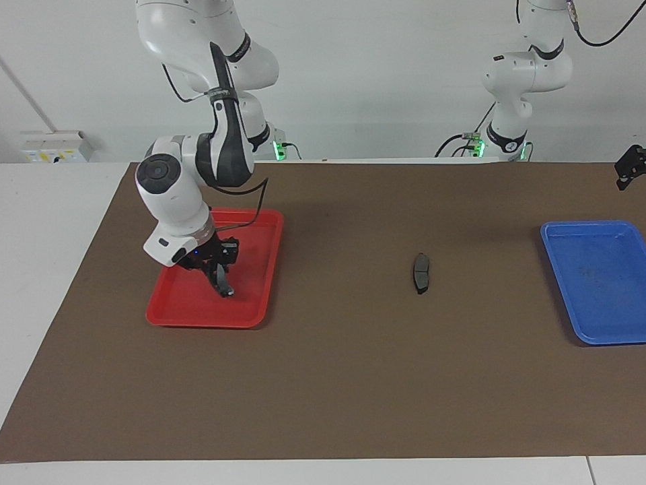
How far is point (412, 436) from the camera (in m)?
0.806
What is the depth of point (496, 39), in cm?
159.6
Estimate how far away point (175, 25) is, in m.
0.701
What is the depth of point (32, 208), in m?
1.115
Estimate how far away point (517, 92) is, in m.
1.145
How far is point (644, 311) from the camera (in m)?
0.975
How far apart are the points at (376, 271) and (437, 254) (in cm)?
16.5
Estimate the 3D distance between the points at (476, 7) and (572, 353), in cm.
123.7
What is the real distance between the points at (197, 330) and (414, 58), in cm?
129.4
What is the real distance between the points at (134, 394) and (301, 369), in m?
0.337
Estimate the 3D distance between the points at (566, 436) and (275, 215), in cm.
83.4
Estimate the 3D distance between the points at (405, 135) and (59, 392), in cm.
157.7
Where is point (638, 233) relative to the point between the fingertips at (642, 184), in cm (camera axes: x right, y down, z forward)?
18.1, 8.5, 30.5
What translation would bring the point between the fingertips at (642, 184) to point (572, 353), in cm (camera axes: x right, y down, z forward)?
-7.4, 35.2, 12.6
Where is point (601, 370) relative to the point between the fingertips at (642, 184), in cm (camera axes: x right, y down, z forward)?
-2.1, 38.3, 10.6
